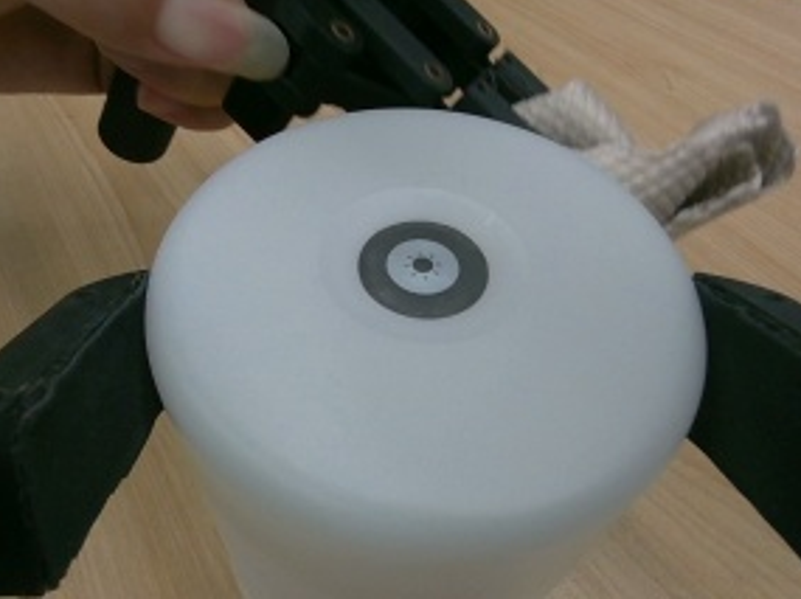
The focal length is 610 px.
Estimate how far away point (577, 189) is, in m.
0.090
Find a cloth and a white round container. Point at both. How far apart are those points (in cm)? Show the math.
Cloth: pixel (692, 181), depth ≈ 12.3 cm
White round container: pixel (425, 341), depth ≈ 7.3 cm
Gap across the image ≈ 6.4 cm
Depth gap = 12.3 - 7.3 = 5.0 cm
Total distance = sqrt(gap across the image^2 + depth gap^2) = sqrt(6.4^2 + 5.0^2) = 8.1 cm
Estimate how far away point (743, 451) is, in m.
0.078
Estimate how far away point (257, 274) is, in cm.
7.9
